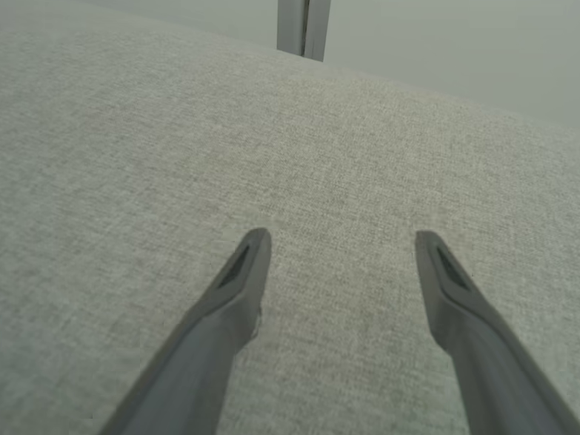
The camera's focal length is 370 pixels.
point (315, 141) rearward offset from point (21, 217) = 45 millimetres.
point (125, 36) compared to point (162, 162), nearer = Point (162, 162).
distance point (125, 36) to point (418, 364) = 260 millimetres.
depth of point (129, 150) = 157 millimetres.
